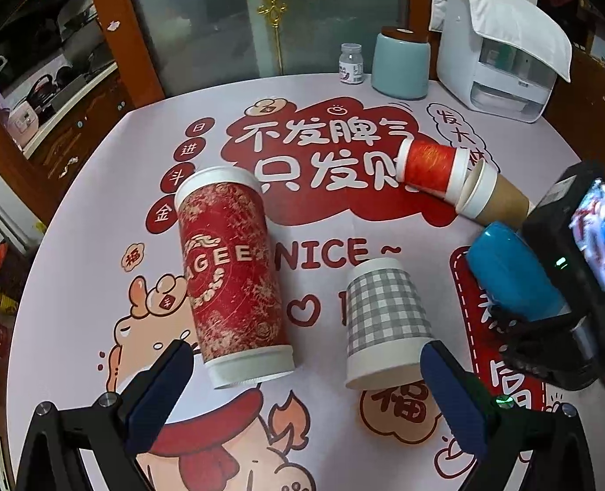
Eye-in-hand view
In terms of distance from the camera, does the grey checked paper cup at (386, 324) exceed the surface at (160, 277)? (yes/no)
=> no
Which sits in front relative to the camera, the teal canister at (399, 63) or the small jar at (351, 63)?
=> the teal canister
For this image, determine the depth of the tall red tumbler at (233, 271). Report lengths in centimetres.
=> 17.5cm
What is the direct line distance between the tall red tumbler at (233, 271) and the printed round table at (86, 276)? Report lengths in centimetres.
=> 25.7cm
